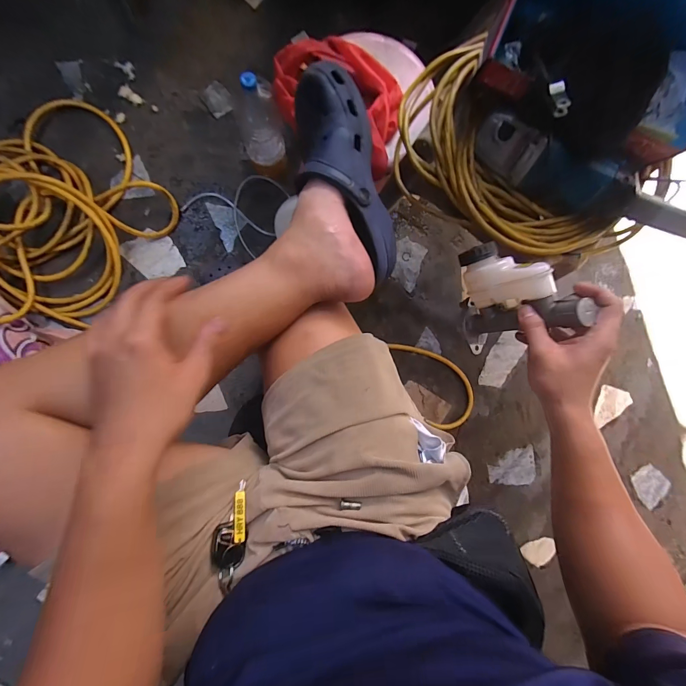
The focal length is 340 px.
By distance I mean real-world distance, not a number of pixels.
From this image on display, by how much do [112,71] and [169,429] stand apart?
116.5 centimetres

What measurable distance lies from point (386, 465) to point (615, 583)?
24.4 cm

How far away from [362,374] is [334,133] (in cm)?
30.1

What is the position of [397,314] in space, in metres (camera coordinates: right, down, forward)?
(0.159, -0.083, 1.004)

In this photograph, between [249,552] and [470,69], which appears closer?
[249,552]

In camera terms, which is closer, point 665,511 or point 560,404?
point 560,404

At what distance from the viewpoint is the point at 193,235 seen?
0.955 meters

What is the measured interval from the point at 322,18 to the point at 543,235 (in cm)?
101.6

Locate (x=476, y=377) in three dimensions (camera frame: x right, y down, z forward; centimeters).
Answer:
(39.6, 10.3, 102.1)

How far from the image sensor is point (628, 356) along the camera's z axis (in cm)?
105.8

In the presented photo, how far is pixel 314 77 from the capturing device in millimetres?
417

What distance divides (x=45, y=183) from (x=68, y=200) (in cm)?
5.2

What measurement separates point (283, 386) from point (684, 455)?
4.450 ft

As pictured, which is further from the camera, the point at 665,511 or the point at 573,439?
the point at 665,511

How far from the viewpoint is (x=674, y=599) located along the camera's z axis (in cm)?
31.7

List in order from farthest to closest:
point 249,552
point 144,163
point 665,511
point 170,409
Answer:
point 665,511 > point 144,163 > point 249,552 > point 170,409

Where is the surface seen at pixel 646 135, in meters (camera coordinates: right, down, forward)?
(0.456, -0.312, 0.516)

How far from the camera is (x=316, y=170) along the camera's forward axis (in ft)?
1.359

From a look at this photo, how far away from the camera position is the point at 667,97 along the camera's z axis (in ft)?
1.696

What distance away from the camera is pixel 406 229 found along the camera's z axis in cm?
102.0

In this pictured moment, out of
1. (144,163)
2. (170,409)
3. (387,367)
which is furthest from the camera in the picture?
(144,163)

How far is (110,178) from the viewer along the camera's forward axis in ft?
3.049

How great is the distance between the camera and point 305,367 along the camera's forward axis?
1.351 feet
